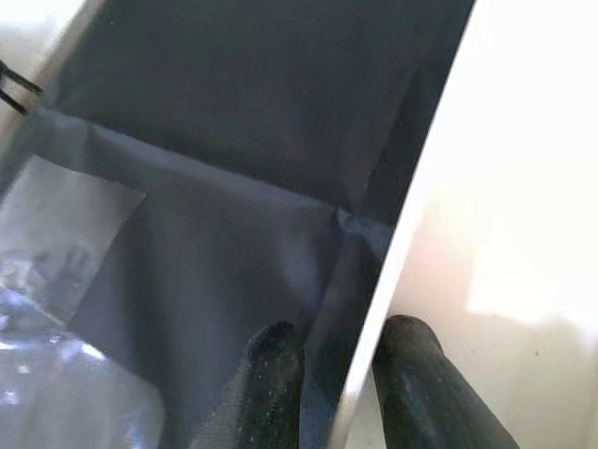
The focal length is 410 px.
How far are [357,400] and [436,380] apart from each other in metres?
0.014

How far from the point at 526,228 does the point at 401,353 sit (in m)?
0.082

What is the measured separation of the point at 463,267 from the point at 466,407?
72mm

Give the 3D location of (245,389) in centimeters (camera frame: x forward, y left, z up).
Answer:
(6.9, 0.9, -2.8)

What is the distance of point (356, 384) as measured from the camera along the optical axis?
73 mm

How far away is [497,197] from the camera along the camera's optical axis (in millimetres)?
135

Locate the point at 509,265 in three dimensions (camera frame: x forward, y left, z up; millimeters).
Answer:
(131, -68, -13)

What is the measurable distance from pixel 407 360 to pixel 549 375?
0.080 meters

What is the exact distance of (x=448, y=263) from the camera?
12.9 cm

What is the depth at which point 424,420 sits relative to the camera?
0.064 m

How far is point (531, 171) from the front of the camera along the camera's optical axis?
0.137 m

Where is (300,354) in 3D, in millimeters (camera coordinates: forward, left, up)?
(88, 0, -28)

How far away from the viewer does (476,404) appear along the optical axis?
6.5 centimetres

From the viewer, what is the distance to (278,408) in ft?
0.225

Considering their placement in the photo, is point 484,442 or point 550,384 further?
point 550,384

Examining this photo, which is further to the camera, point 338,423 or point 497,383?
point 497,383

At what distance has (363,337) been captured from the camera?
7.5 cm

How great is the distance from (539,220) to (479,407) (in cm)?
9.2

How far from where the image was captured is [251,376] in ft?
0.236

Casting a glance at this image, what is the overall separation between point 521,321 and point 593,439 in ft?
0.127

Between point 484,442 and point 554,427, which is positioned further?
point 554,427
